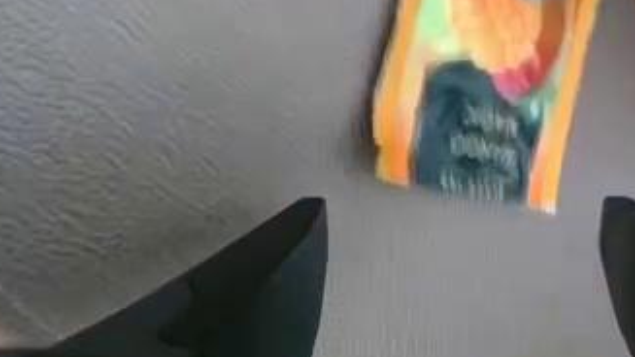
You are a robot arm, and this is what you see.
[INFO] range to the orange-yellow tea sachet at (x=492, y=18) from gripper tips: 4.8 cm.
